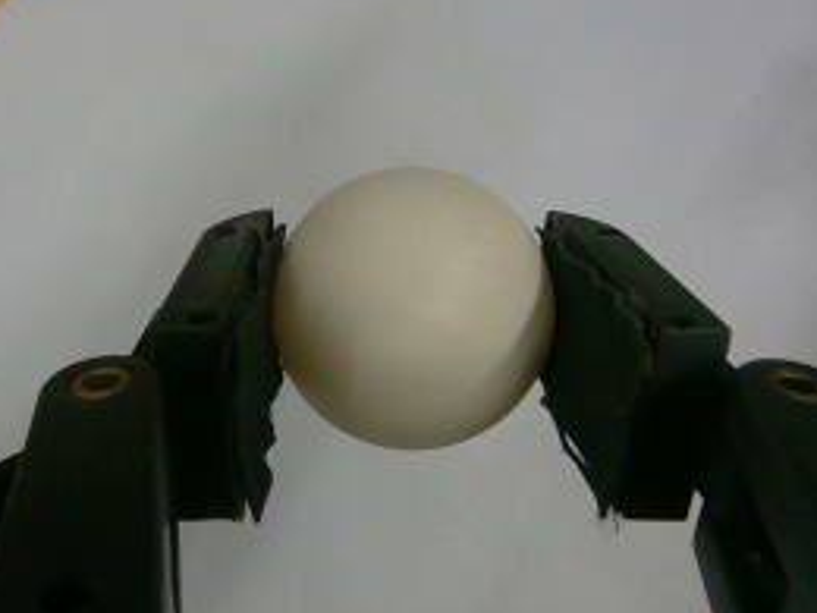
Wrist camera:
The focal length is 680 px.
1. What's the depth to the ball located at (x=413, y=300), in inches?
I'd say 3.4 in.
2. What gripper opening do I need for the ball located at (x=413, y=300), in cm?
Around 3.8 cm across.
